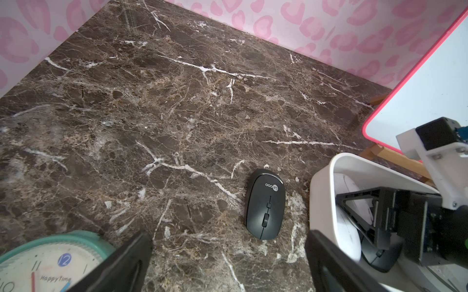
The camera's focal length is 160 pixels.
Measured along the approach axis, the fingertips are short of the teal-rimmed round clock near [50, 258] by 3.0 cm.
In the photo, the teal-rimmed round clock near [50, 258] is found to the left of the gripper.
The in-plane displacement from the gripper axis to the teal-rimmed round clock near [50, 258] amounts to 16.7 cm to the left and 7.0 cm down.
